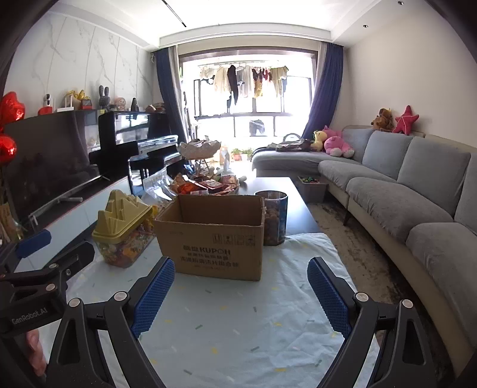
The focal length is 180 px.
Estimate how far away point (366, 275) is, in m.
0.82
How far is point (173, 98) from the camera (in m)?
2.37
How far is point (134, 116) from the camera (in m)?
1.75
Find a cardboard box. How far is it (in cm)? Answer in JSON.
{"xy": [211, 236], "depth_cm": 35.0}
